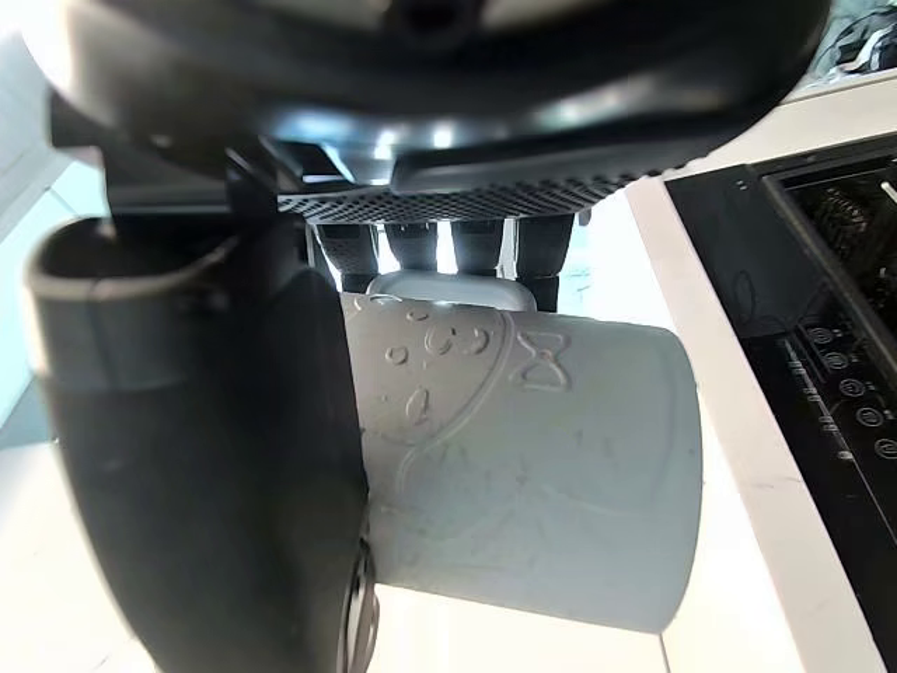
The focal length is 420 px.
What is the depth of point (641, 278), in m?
0.425
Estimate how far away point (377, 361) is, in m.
0.087
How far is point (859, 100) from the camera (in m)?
0.486
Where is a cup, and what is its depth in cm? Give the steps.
Pixel: (540, 477)
Endpoints: (487, 603), (537, 312)
Apparent size = sqrt((537 - 487)^2 + (603 - 312)^2) = 295 px
Physical size ≈ 5.5 cm
Distance = focal length * physical size / apparent size = 420 * 5.5 / 295 = 7.8 cm
